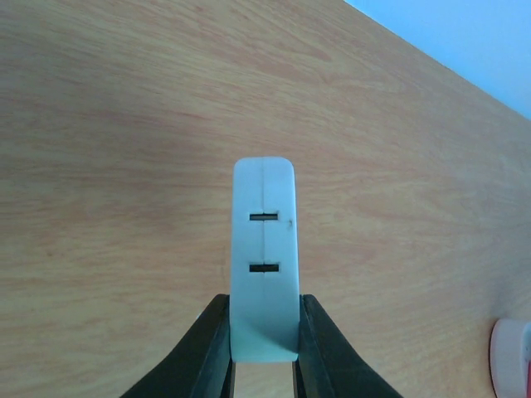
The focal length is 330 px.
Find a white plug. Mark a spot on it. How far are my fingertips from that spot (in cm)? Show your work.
Where the fingertips would meet: at (264, 311), depth: about 9.5 cm
White plug: at (264, 315), depth: about 7.5 cm
Forward = object depth - fingertip depth = 7.5 - 9.5 = -2.0 cm
Right of the fingertips: about 0.0 cm
Down from the fingertips: about -0.6 cm
Total distance = sqrt(forward^2 + right^2 + down^2) = sqrt((-2.0)^2 + 0.0^2 + (-0.6)^2) = 2.1 cm
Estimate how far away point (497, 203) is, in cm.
44.8
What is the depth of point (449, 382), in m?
0.294
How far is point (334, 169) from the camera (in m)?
0.244
